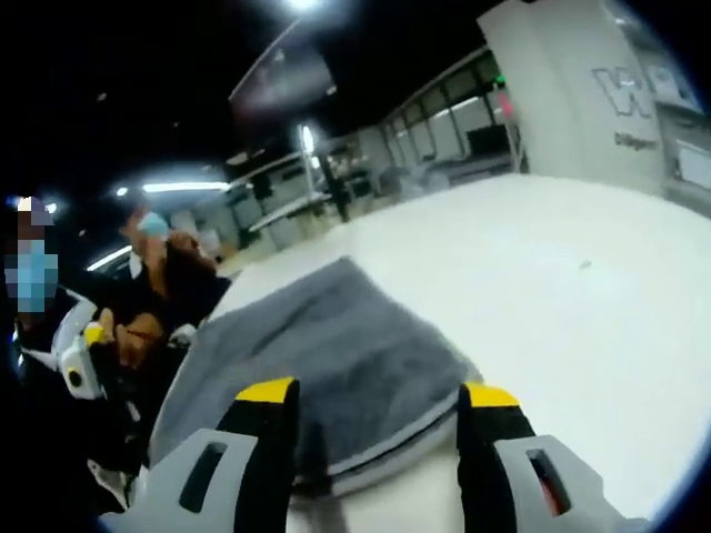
> Give me the range from the camera to the surface at (322,348). (Unit: mm)
226 millimeters
> distance camera the surface at (517,137)
(Unit: mm)
1804 millimeters
> Seen from the camera, which is farther off, the surface at (526,268) or the surface at (541,320)?
The surface at (526,268)
